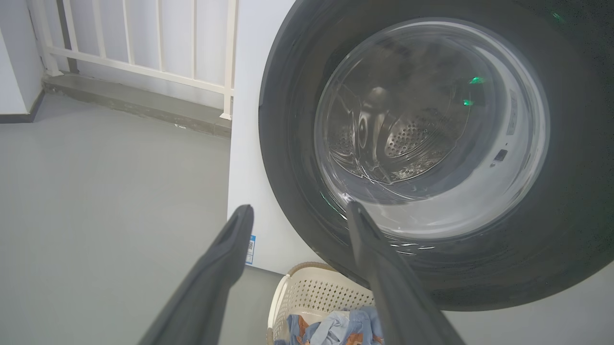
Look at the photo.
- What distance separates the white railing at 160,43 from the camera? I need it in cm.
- 123.4 cm.
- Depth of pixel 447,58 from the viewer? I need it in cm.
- 35.9 cm.
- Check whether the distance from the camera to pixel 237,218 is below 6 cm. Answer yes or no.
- No.
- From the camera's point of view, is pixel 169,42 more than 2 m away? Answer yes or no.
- No.
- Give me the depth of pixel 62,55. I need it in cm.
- 137.0 cm.
